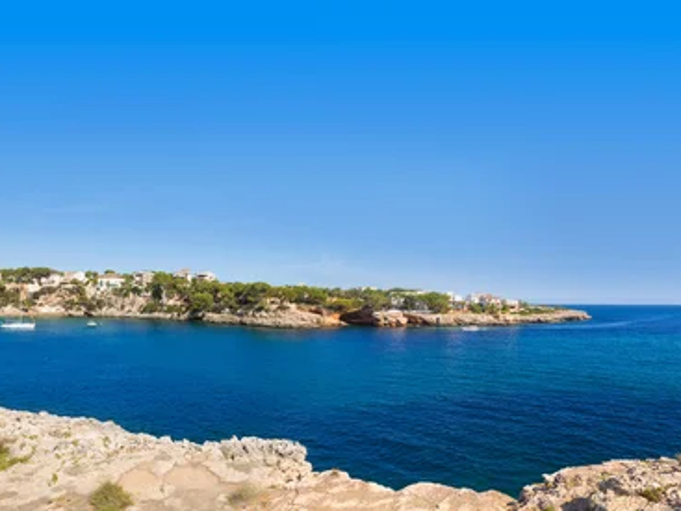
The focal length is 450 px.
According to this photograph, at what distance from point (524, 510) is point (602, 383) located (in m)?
36.4

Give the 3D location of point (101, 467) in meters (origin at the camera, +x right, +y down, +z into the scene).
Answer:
(-9.03, 8.29, 19.00)

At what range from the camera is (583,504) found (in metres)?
12.8

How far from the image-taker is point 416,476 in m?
23.1

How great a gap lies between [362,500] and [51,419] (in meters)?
21.6

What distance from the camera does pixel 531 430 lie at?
96.4 ft

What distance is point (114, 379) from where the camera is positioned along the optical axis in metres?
51.2

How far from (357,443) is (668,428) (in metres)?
21.5

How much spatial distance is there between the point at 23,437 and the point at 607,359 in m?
65.2

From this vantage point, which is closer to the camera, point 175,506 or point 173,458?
point 175,506

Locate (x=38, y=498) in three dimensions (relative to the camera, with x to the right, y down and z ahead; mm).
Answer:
(-9932, 8246, 16756)

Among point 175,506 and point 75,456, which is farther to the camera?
point 75,456

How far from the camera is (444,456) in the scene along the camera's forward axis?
25.6 meters

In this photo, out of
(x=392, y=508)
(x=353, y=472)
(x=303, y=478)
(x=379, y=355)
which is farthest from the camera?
(x=379, y=355)

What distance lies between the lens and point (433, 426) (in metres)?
31.4

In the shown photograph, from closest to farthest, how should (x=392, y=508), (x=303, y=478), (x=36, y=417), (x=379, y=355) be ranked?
(x=392, y=508) → (x=303, y=478) → (x=36, y=417) → (x=379, y=355)

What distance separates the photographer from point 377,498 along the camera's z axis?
52.3ft

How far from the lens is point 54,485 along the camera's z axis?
17.6m

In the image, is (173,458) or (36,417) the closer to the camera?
(173,458)

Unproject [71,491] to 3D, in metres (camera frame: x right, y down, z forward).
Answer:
(-9.14, 8.29, 17.21)

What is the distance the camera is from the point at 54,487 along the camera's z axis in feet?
57.3

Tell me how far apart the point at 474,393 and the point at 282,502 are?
29715 mm

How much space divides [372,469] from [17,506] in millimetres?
15025
